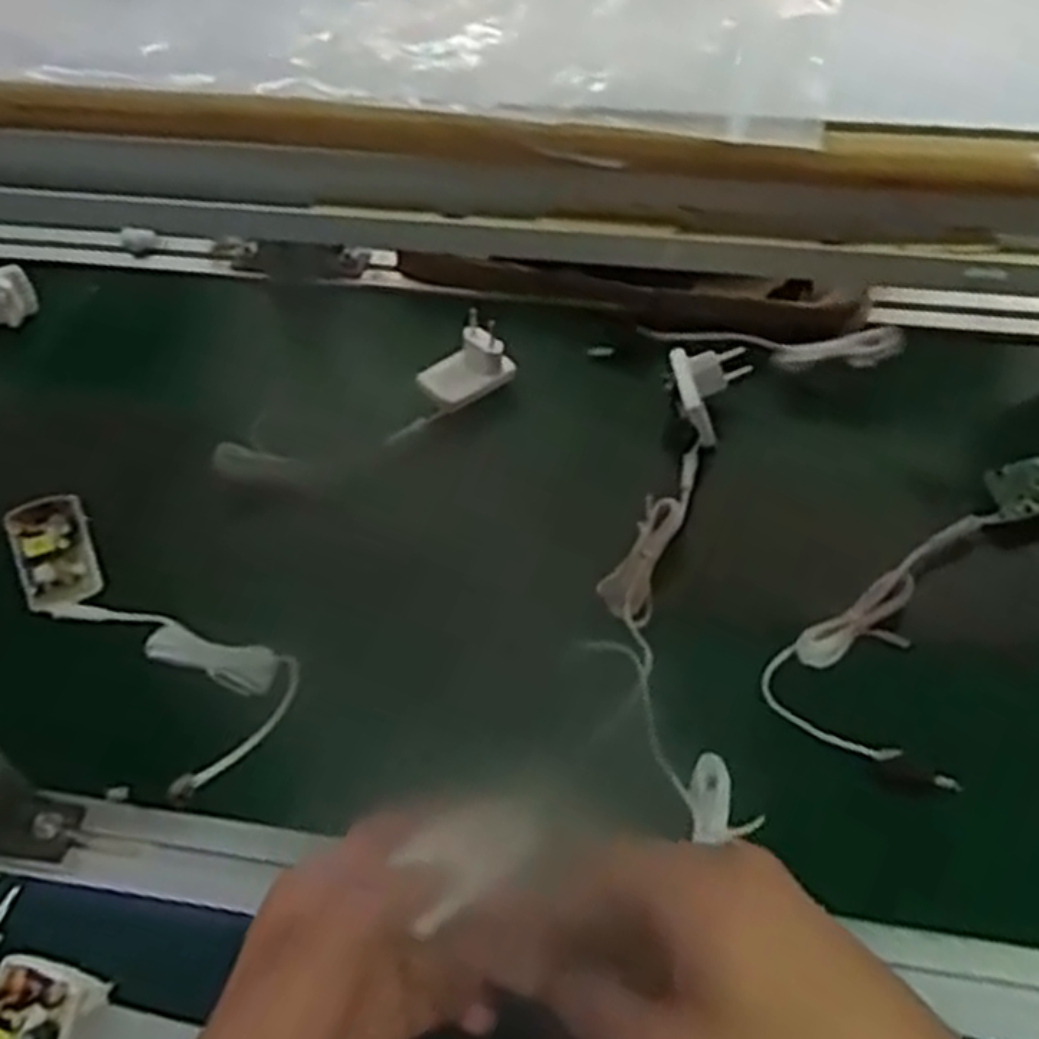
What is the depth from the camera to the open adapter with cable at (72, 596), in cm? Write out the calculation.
Edge pixels: (37, 498), (235, 766)
Physical span across the line of sight ≈ 18.2 cm
Span in pixels = √((235 - 37)² + (766 - 498)²) = 333 px
Focal length ≈ 1140 px
Depth = focal length · physical span / span in pixels = 1140 · 18.2 / 333 = 62.3 cm
